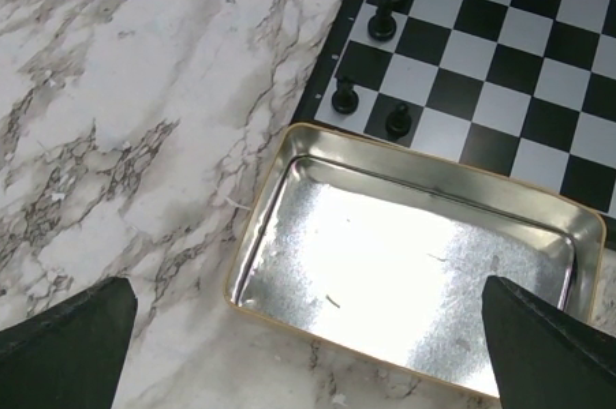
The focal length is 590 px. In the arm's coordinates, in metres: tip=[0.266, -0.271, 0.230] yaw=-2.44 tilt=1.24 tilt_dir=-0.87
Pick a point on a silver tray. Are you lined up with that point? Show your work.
Silver tray: at (383, 229)
Spot straight below the gripper: (324, 379)
Gap right in the picture ≈ 0.037 m
Gap up in the picture ≈ 0.090 m
Picture right, in the arm's axes = (cos(yaw), sin(yaw)) = (cos(-2.44), sin(-2.44)) = (-0.764, -0.645)
Picture up, in the arm's axes = (-sin(yaw), cos(yaw)) = (0.645, -0.764)
Move = gap right × picture right + gap up × picture up = 0.037 × (-0.764, -0.645) + 0.090 × (0.645, -0.764) = (0.030, -0.093) m
Goal = tip + move = (0.266, -0.271) + (0.030, -0.093) = (0.296, -0.364) m
Distance to move = √(0.030² + (-0.093)²) = 0.098 m
Lined up (within 0.02 m)? 0.098 ≥ 0.02, so no
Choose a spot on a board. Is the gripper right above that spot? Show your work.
Board: at (536, 14)
Spot straight below the gripper: (324, 379)
Gap right in the picture ≈ 0.147 m
Gap up in the picture ≈ 0.239 m
Picture right, in the arm's axes = (cos(yaw), sin(yaw)) = (cos(-2.44), sin(-2.44)) = (-0.764, -0.645)
Picture up, in the arm's axes = (-sin(yaw), cos(yaw)) = (0.645, -0.764)
Move = gap right × picture right + gap up × picture up = 0.147 × (-0.764, -0.645) + 0.239 × (0.645, -0.764) = (0.042, -0.277) m
Goal = tip + move = (0.266, -0.271) + (0.042, -0.277) = (0.308, -0.548) m
Distance to move = √(0.042² + (-0.277)²) = 0.280 m
Lined up (within 0.02 m)? 0.280 ≥ 0.02, so no
